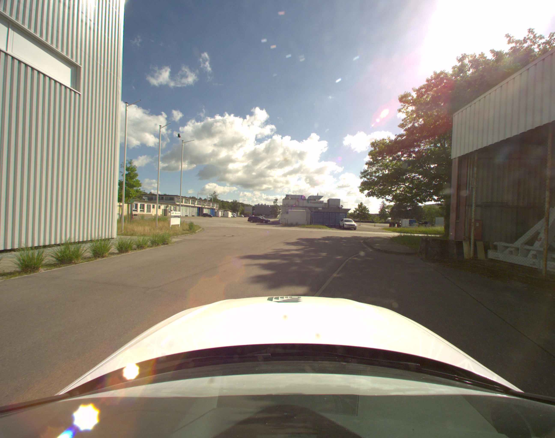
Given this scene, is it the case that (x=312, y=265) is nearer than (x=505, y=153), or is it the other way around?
(x=312, y=265)

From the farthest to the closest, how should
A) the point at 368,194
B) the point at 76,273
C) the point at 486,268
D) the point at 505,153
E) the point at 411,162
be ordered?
1. the point at 368,194
2. the point at 411,162
3. the point at 505,153
4. the point at 486,268
5. the point at 76,273

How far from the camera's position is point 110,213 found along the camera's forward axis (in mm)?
9133

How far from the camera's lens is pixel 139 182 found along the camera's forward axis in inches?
784

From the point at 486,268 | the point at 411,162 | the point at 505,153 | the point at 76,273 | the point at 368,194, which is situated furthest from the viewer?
the point at 368,194

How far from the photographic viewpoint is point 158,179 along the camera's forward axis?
16428 mm

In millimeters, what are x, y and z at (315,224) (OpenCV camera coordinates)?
(5996, 1203, 36871)

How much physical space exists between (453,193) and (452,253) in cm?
233

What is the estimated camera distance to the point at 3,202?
19.2 ft

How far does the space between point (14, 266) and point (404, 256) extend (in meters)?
11.4

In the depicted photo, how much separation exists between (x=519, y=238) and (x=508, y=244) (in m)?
0.35

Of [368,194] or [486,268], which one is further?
[368,194]

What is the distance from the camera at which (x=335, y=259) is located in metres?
7.46

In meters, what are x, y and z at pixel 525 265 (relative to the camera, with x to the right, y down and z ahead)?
(7.54, 1.47, 6.41)

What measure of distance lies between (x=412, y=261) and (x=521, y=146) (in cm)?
628

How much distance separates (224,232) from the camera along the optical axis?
16.8 meters

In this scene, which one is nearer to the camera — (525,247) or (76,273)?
(76,273)

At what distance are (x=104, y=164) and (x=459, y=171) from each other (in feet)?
47.6

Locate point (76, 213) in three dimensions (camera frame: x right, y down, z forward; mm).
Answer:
(-7696, -168, 7821)

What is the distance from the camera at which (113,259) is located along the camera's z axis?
616 cm

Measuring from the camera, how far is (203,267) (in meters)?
5.73

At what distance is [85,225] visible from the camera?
26.7 feet

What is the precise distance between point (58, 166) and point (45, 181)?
68cm
